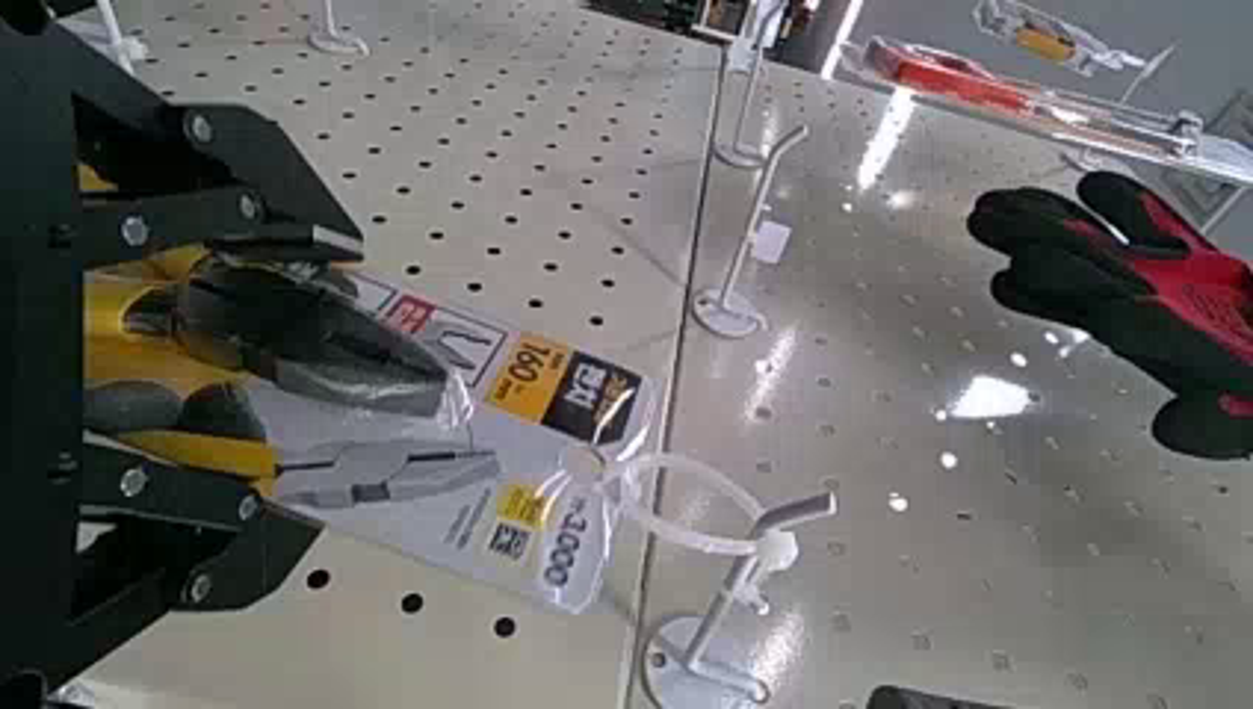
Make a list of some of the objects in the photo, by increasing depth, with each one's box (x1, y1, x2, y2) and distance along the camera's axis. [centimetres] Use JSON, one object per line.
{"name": "white metal hook", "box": [641, 493, 836, 709], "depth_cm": 19.0}
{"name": "red and black glove", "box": [966, 171, 1253, 458], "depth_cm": 26.1}
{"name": "white metal hook", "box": [692, 124, 810, 337], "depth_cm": 31.7}
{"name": "red packaged tool", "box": [866, 38, 1028, 112], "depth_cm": 36.5}
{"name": "white metal hook", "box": [307, 0, 369, 56], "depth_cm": 43.1}
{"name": "white metal hook", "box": [715, 0, 786, 171], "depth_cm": 44.0}

